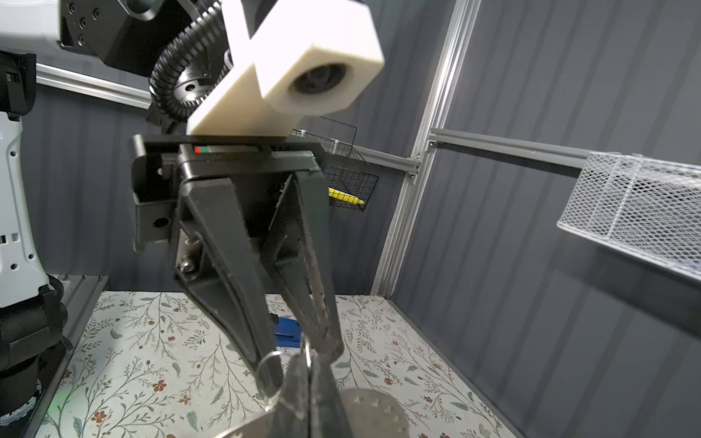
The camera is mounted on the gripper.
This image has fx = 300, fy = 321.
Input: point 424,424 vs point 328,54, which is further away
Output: Point 424,424.
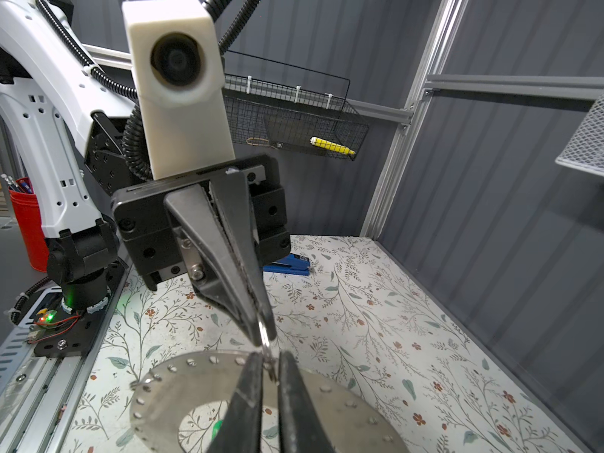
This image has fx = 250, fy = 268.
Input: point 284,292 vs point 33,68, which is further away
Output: Point 284,292.
